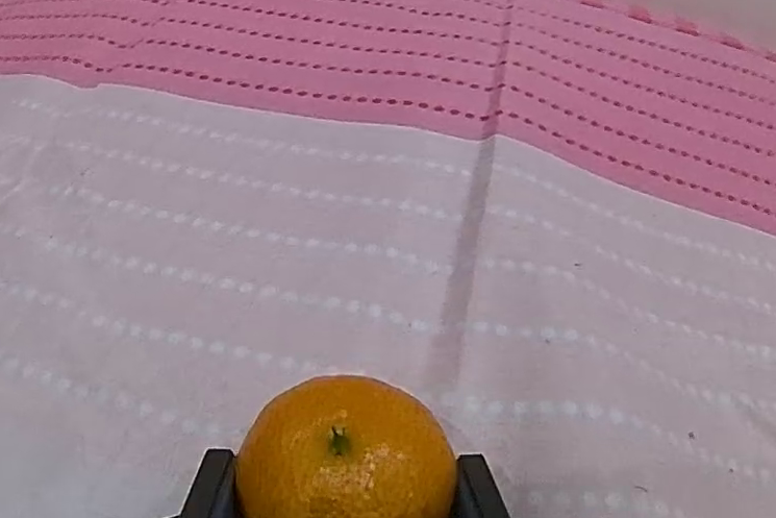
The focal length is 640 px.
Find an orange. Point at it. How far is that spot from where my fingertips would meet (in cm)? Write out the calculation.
Where the fingertips would meet: at (348, 486), depth ≈ 12.9 cm
Orange: at (344, 495), depth ≈ 9.9 cm
Forward = object depth - fingertip depth = 9.9 - 12.9 = -3.0 cm
Right of the fingertips ≈ -0.1 cm
Down from the fingertips ≈ -0.7 cm
Straight-line distance = √(forward² + right² + down²) = √((-3.0)² + (-0.1)² + (-0.7)²) = 3.1 cm
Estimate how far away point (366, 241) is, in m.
0.172
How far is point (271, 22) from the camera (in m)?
0.250
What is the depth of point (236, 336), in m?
0.150
